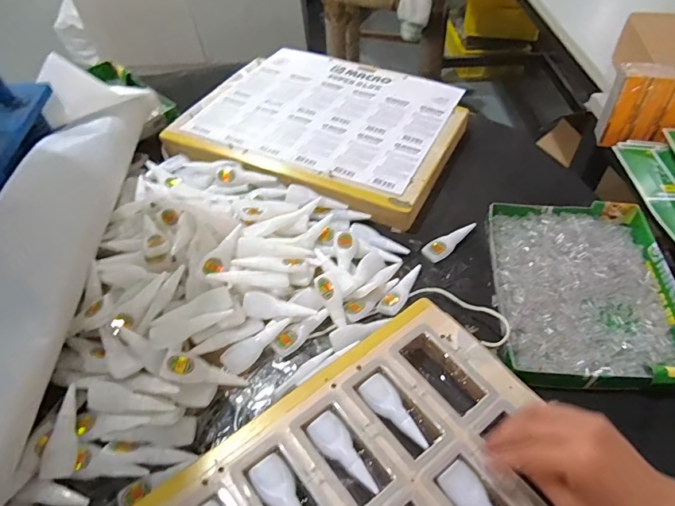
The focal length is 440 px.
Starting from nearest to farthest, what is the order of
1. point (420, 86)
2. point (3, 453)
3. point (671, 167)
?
1. point (3, 453)
2. point (671, 167)
3. point (420, 86)

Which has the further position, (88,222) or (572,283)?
(88,222)

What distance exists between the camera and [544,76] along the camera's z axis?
218.8 cm

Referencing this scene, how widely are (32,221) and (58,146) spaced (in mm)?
108

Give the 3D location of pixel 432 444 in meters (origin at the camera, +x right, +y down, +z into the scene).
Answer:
(0.088, 0.178, 0.394)

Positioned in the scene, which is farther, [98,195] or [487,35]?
[487,35]

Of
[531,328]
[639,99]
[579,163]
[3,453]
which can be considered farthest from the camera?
[579,163]

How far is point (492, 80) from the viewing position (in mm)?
2350

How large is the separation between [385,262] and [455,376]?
0.184 metres

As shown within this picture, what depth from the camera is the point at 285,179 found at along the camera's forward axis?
0.658m

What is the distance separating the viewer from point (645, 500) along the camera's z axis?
266 millimetres

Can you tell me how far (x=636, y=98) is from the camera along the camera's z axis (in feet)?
2.155

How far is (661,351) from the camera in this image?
1.519 ft

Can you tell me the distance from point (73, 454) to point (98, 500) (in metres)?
0.053

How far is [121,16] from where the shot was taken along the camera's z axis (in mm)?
2264

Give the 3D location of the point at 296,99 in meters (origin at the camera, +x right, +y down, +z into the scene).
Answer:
(-0.065, -0.253, 0.774)

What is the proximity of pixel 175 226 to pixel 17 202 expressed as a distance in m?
0.153

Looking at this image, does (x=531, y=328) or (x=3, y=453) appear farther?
(x=531, y=328)

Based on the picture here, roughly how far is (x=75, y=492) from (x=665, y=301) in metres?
0.657

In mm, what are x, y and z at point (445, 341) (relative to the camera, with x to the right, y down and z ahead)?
(116, 95, 460)

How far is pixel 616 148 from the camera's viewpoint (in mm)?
629

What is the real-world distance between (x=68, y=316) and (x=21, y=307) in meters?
0.046

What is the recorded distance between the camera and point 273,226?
589mm
